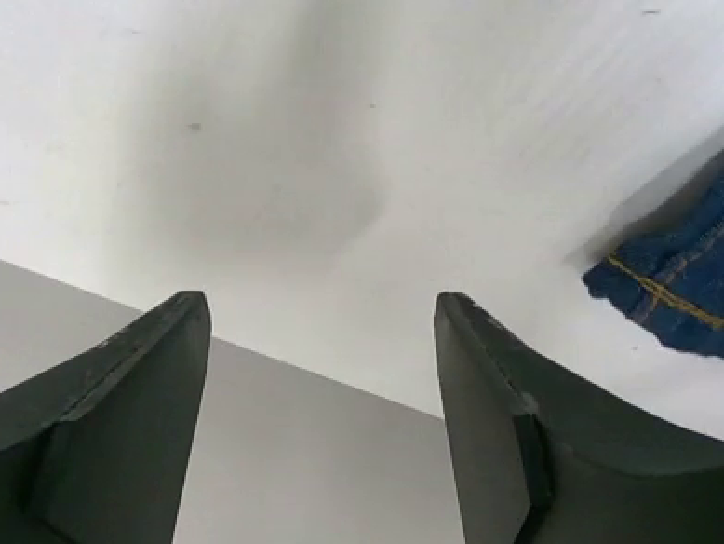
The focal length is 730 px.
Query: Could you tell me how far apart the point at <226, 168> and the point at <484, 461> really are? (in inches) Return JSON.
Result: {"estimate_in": 4.0}
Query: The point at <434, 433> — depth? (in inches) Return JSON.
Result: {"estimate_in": 13.7}
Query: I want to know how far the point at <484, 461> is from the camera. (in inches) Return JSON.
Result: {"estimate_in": 4.1}
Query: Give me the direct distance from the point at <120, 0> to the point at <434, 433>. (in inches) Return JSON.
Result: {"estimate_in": 10.2}
